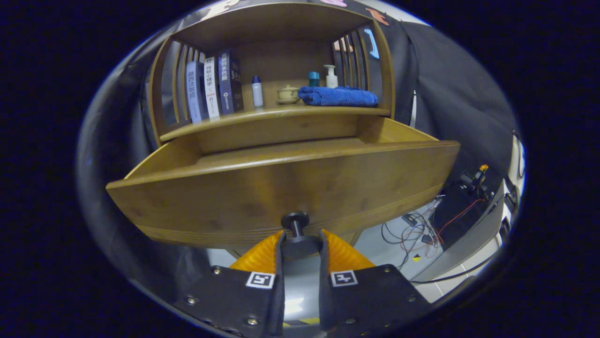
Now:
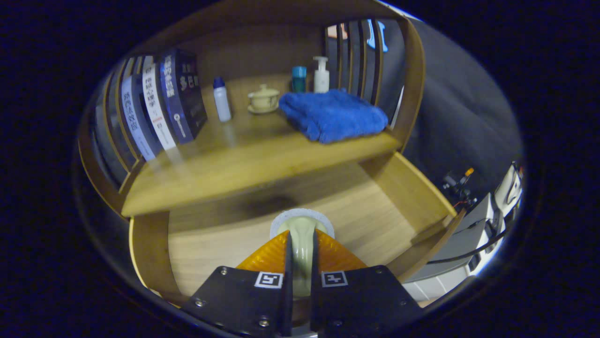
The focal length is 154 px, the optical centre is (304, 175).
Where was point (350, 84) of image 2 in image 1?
[352, 82]
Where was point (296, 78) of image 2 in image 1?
[311, 79]
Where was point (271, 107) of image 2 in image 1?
[293, 98]
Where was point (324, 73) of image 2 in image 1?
[333, 77]
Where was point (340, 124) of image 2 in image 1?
[334, 93]
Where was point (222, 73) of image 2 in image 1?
[258, 74]
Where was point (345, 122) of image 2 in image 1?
[338, 92]
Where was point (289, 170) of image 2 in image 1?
[296, 110]
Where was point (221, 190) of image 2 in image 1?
[248, 116]
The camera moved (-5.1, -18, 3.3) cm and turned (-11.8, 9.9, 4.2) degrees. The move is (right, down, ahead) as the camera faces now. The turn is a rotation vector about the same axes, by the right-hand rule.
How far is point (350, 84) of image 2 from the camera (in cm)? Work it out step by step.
Match in image 1: (352, 82)
Lens distortion: too large to triangulate
Depth by eye ≈ 31.1 cm
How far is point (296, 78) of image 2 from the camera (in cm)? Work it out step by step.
Match in image 1: (311, 79)
Lens distortion: too large to triangulate
Depth by eye ≈ 32.1 cm
